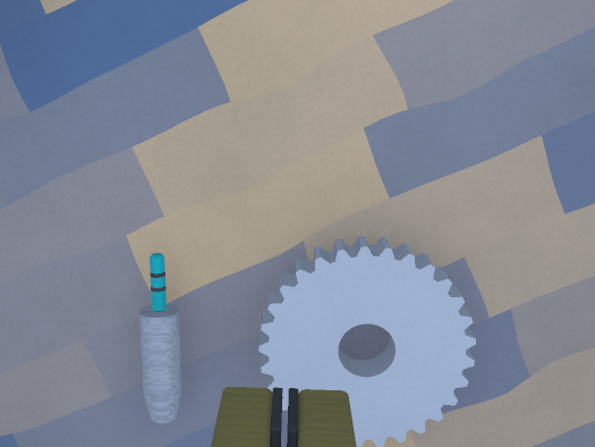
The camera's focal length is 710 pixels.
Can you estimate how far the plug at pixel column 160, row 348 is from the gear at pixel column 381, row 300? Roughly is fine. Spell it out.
Five centimetres
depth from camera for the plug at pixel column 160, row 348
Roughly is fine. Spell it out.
Seventeen centimetres
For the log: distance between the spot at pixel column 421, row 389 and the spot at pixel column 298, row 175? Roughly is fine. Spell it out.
Six centimetres
